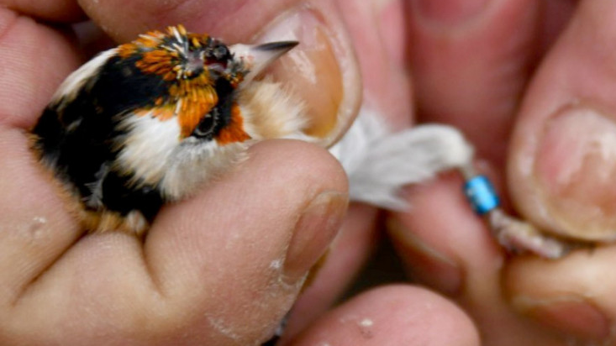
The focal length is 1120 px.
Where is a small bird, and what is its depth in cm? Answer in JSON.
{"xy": [212, 126], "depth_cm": 13.8}
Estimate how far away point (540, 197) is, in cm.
17.1
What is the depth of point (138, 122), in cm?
13.1
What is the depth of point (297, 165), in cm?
13.0
